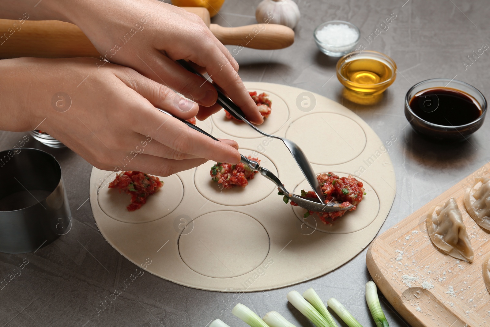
the spot at pixel (x=431, y=280) distance from lens (centimetres):
50
the glass bowl of soy sauce @ (x=445, y=108) distance from lens (centimetres):
62
the metal spoon @ (x=272, y=177) distance from lens (centimetres):
53
the folded gyoza dumpling @ (x=450, y=231) distance from lens (centimetres):
52
